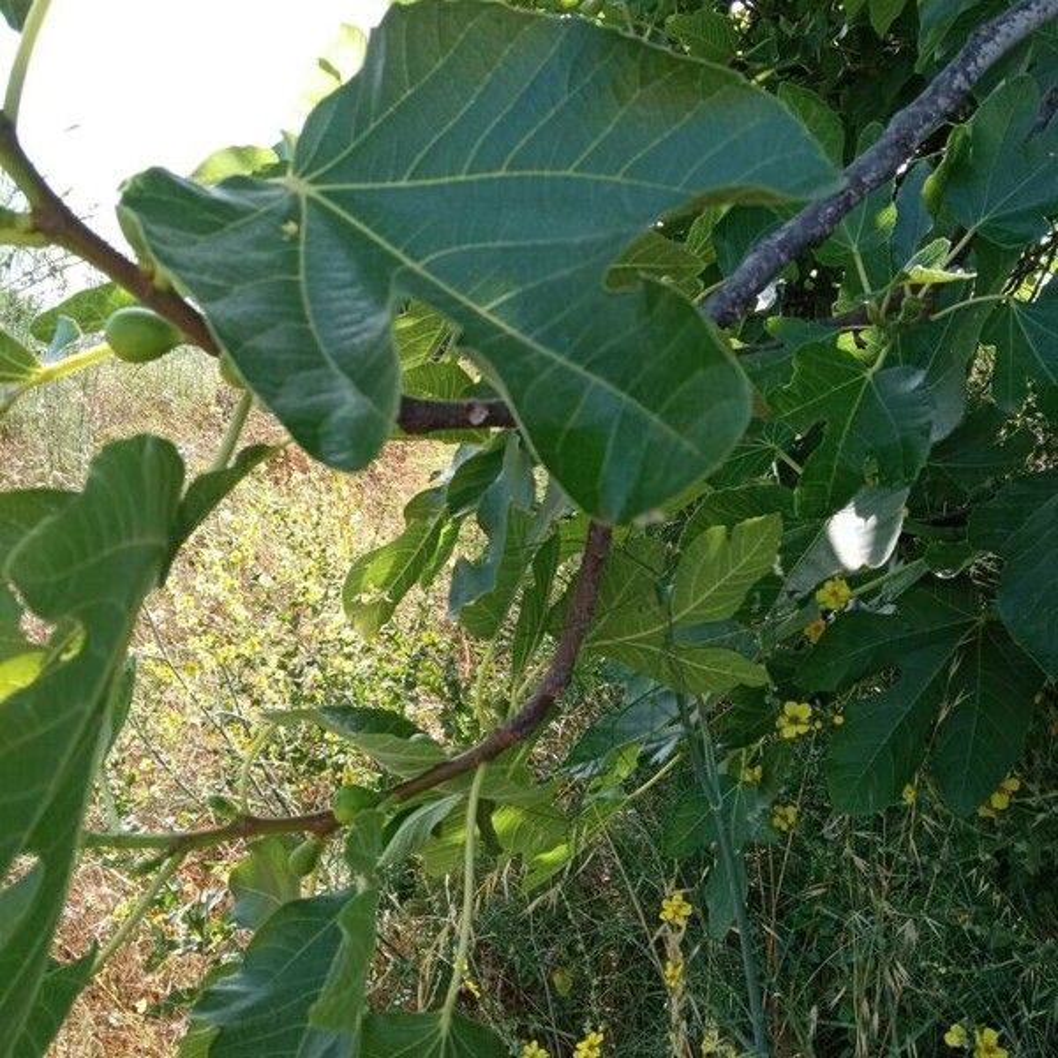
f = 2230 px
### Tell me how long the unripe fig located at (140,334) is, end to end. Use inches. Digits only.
1.0

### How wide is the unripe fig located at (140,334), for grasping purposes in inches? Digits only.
0.7

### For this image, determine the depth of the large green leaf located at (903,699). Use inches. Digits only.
54.2

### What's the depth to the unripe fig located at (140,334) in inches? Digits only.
29.0

